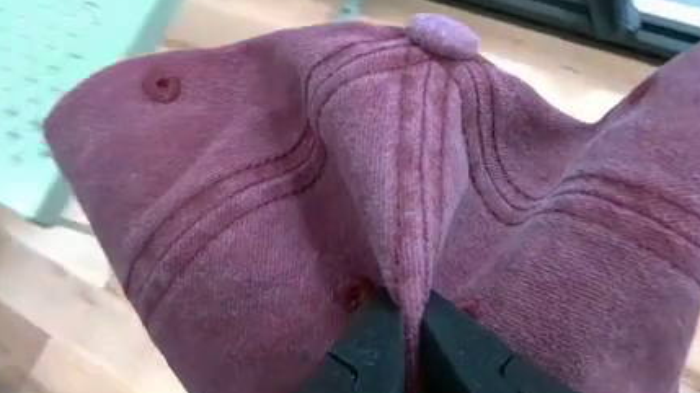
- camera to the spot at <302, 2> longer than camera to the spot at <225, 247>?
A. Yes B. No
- A
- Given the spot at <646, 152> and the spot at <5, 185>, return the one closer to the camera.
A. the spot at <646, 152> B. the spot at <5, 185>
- A
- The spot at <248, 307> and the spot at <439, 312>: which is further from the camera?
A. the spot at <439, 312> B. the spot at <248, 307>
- B
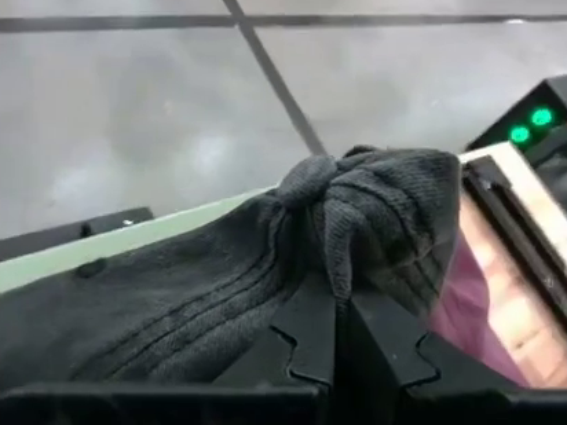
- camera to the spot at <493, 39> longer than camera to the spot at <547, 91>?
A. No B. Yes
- B
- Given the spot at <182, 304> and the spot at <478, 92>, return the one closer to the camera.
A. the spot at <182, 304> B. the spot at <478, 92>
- A
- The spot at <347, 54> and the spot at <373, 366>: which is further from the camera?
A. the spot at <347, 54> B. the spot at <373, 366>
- A
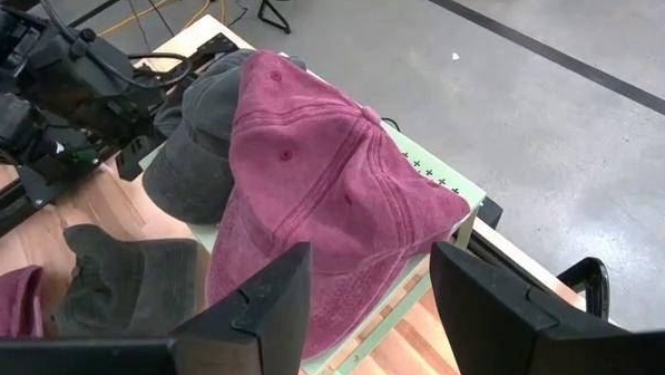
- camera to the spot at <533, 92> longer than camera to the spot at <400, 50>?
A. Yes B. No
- B
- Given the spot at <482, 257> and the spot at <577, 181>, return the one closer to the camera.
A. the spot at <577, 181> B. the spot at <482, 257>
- B
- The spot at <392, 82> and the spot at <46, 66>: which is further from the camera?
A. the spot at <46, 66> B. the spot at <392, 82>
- B
